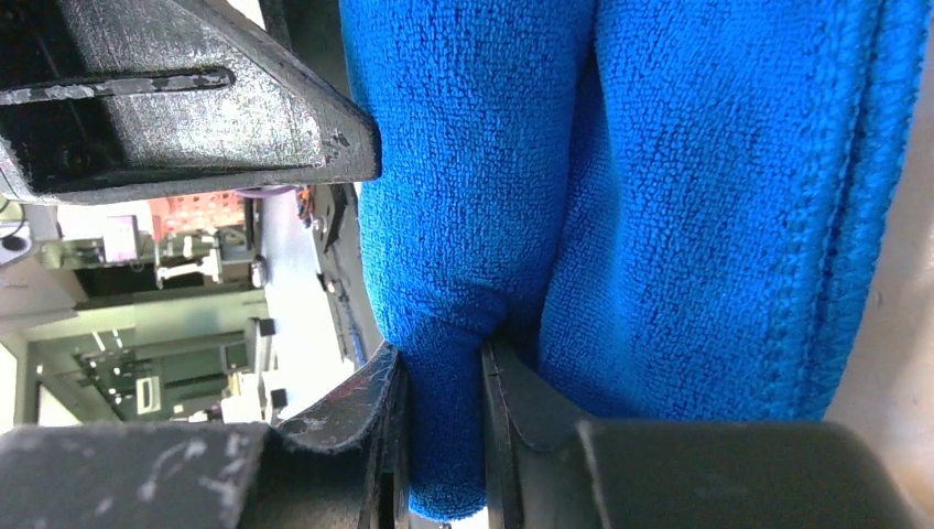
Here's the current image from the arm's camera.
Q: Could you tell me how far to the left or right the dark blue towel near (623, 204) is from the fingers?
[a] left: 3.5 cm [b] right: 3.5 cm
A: b
